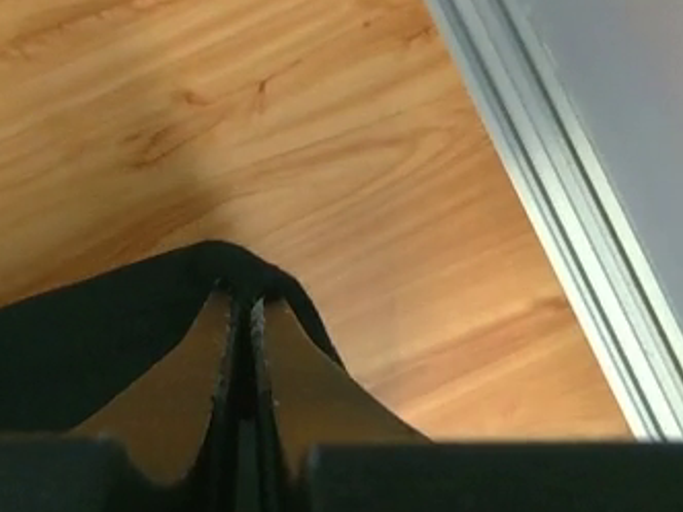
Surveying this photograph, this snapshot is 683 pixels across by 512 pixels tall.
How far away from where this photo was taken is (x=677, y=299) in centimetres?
47.6

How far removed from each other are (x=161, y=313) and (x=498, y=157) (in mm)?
200

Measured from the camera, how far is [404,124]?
43.6cm

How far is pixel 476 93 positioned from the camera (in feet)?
1.501

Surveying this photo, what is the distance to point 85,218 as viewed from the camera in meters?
0.413

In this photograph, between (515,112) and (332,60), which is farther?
(515,112)

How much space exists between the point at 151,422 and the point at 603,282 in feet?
1.383

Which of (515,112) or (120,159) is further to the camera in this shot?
(515,112)

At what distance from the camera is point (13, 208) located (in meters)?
0.408

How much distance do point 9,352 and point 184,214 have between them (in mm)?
115

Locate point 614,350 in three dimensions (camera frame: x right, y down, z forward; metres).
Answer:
(0.150, 0.051, 0.464)

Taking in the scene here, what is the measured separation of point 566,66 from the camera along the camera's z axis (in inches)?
18.43

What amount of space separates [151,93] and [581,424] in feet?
0.958

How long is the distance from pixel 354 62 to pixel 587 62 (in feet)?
0.421

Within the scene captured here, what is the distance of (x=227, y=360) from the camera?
0.104 m

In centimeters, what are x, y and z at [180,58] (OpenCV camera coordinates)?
(-8.7, -10.7, 41.9)

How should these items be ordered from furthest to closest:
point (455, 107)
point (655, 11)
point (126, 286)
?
point (455, 107)
point (126, 286)
point (655, 11)

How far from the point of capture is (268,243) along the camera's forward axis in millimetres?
426

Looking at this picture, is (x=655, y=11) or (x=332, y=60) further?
(x=332, y=60)

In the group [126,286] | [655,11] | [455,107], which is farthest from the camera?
[455,107]

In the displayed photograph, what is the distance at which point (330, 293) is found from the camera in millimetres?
431

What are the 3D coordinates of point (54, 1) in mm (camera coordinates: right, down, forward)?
(-155, -138, 409)

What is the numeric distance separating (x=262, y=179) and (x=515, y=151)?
148 mm
